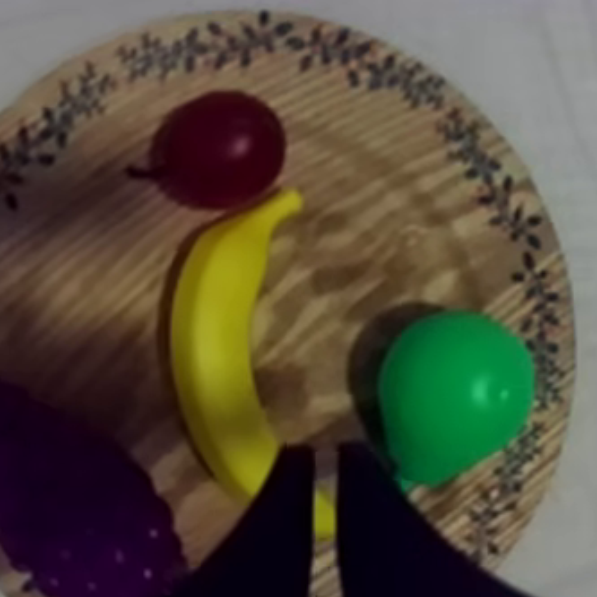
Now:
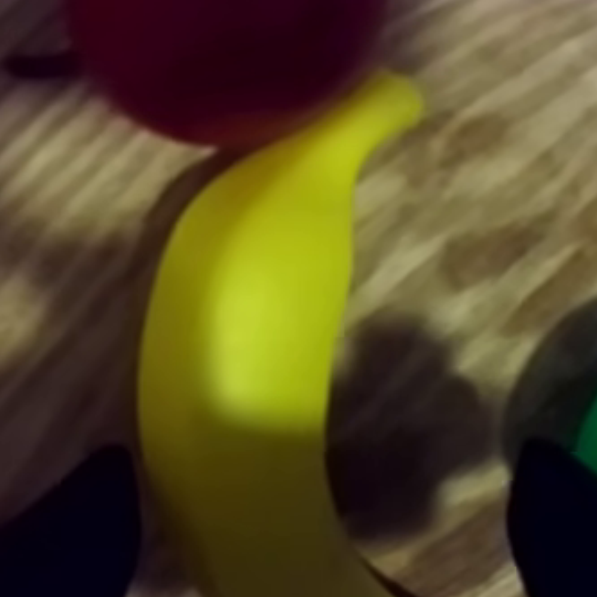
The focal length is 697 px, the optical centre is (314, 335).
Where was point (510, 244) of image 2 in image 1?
[347, 275]
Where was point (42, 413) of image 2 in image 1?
[118, 332]
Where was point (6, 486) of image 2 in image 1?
[92, 370]
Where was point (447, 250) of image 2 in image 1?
[315, 274]
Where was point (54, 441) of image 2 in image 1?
[121, 347]
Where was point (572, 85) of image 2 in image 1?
[380, 198]
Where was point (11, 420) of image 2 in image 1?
[102, 334]
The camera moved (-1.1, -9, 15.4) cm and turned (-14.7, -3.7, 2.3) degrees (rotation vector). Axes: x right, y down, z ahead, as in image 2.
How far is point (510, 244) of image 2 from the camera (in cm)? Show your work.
In image 1: (347, 275)
Lens distortion: too large to triangulate
Estimated depth ≈ 15.3 cm
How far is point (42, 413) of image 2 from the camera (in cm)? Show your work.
In image 1: (118, 332)
Lens distortion: too large to triangulate
Estimated depth ≈ 13.7 cm
